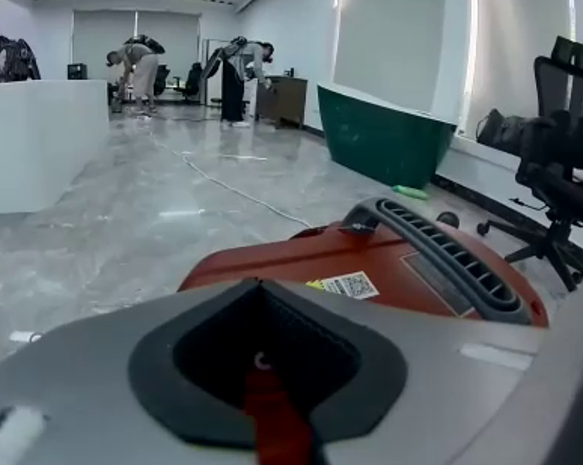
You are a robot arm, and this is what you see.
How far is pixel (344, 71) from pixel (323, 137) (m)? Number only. 0.93
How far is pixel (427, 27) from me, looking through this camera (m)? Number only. 1.44
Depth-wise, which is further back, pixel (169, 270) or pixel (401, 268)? pixel (169, 270)
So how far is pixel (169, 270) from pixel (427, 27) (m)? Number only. 2.72
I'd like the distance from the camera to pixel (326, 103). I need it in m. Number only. 1.67
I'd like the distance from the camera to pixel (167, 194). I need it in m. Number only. 1.00
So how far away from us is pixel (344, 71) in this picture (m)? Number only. 2.42
